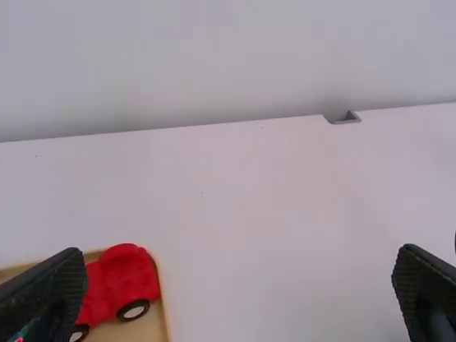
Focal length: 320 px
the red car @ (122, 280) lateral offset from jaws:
Left 10.2 centimeters.
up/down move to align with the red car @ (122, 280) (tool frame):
Down 15.1 centimeters.
